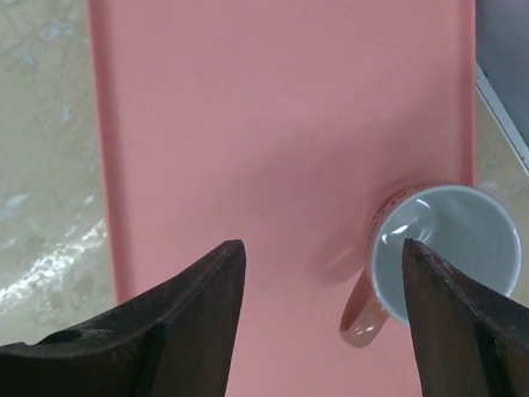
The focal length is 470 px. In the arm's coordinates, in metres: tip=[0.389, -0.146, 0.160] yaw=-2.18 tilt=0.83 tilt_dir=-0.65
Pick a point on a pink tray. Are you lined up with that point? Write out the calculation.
Pink tray: pixel (234, 81)
Where the gripper would land if lowered straight down: (313, 212)
Gap right in the picture ≈ -0.047 m
Gap up in the picture ≈ 0.079 m
Picture right, in the arm's axes = (cos(yaw), sin(yaw)) = (cos(-2.18), sin(-2.18)) = (-0.572, -0.820)
Picture up, in the arm's axes = (-sin(yaw), cos(yaw)) = (0.820, -0.572)
Move = gap right · picture right + gap up · picture up = -0.047 · (-0.572, -0.820) + 0.079 · (0.820, -0.572) = (0.092, -0.007) m
Goal = tip + move = (0.389, -0.146) + (0.092, -0.007) = (0.481, -0.153) m
Distance to move = √(0.092² + (-0.007)²) = 0.092 m
Lined up (within 0.02 m)? 0.092 ≥ 0.02, so no
